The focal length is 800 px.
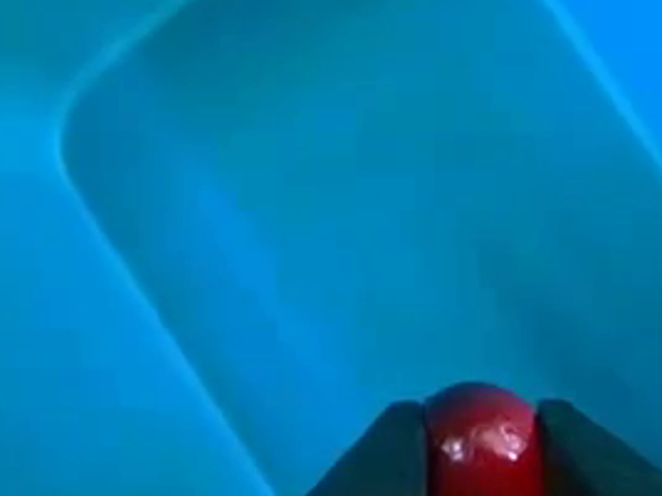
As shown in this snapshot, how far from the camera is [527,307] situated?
162mm

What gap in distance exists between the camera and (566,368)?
0.160 metres

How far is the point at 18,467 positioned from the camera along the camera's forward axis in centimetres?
12.7

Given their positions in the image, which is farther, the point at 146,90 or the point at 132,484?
the point at 146,90

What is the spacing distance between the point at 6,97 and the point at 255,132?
0.051m

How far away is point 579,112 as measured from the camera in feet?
0.521

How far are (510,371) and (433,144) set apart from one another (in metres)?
0.050

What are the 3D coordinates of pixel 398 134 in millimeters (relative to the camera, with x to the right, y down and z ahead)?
(15, -24, 169)

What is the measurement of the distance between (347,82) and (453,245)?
0.134 feet

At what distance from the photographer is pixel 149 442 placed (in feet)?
0.516

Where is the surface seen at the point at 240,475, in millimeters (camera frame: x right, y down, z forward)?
(-19, 50, 176)

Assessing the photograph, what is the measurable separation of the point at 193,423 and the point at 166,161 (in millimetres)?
58

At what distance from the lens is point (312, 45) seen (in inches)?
6.84

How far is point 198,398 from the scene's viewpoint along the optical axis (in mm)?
180

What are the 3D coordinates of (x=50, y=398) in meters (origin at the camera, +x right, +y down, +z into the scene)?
(-0.048, 0.026, 0.143)

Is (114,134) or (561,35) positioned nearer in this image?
(561,35)

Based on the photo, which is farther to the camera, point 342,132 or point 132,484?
point 342,132

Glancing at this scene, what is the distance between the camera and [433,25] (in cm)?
16.7

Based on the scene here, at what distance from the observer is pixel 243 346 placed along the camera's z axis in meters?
0.179

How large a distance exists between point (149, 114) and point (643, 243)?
0.359 ft
